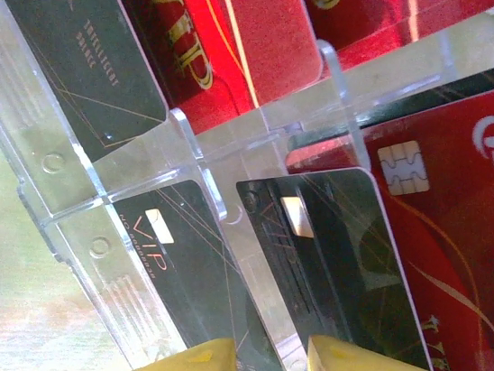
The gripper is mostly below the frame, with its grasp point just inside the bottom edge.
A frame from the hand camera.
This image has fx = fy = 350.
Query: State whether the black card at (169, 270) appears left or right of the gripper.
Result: left
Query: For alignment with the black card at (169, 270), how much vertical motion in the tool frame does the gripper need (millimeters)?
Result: up by 11
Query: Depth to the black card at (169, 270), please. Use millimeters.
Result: 109
